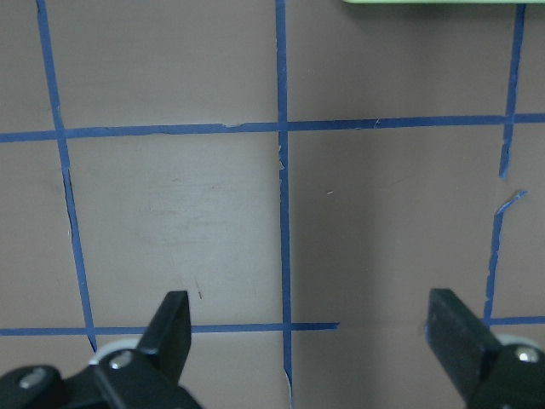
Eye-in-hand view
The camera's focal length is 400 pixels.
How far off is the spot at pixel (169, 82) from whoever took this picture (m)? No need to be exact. About 0.41 m from the camera.
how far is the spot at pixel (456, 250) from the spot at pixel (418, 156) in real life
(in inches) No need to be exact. It comes to 5 in.
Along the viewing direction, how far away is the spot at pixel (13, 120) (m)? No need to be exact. About 0.42 m.
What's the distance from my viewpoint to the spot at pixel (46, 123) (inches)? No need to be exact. Maybe 17 in.
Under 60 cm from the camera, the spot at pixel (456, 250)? yep
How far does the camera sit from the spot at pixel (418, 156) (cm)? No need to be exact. The camera is 43 cm from the spot at pixel (418, 156).
